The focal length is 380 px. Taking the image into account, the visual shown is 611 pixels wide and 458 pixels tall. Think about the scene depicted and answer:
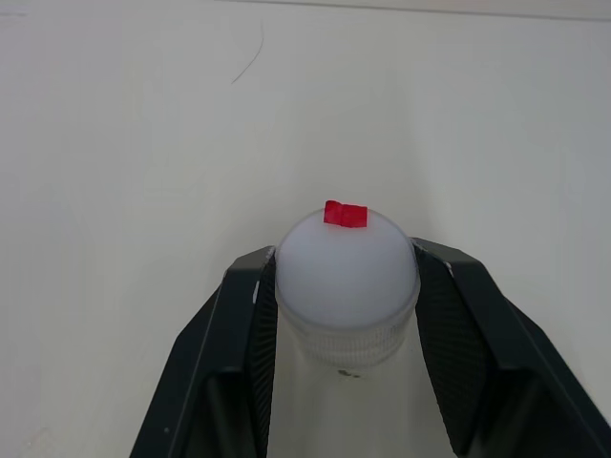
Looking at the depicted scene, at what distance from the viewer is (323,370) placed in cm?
10.2

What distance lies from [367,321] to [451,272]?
20 mm

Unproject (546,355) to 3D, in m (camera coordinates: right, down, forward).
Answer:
(0.039, 0.021, 0.060)

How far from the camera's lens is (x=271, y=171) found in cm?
14.7

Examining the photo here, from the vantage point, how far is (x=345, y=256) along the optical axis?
85 mm

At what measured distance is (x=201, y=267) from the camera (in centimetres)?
12.3

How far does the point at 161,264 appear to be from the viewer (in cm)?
12.3

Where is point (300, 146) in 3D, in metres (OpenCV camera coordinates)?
(-0.002, -0.033, 0.154)

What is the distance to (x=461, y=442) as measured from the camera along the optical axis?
0.219 ft

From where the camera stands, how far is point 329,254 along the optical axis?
0.280ft

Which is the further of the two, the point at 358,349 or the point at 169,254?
the point at 169,254

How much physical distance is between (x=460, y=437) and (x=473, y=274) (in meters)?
0.029

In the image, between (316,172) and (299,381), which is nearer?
(299,381)

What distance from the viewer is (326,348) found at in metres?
0.083

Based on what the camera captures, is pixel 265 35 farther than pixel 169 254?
Yes

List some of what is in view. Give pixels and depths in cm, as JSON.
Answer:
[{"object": "white cap", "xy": [346, 268], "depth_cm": 8.3}]

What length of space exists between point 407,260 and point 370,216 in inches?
0.56

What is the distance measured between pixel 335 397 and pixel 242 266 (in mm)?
49
